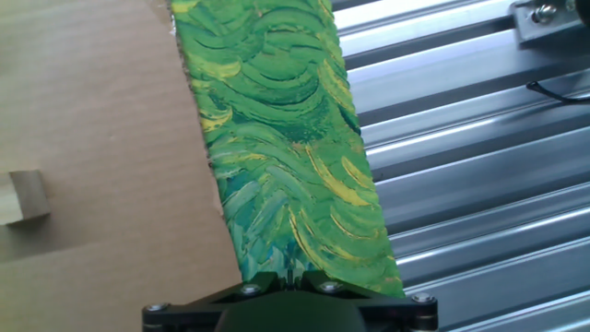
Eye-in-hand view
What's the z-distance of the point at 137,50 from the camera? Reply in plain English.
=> Looks like 26.8 centimetres.
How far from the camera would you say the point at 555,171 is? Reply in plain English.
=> 29.5 centimetres from the camera.
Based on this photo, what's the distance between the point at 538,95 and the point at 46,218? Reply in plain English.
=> Estimated: 33.9 centimetres.
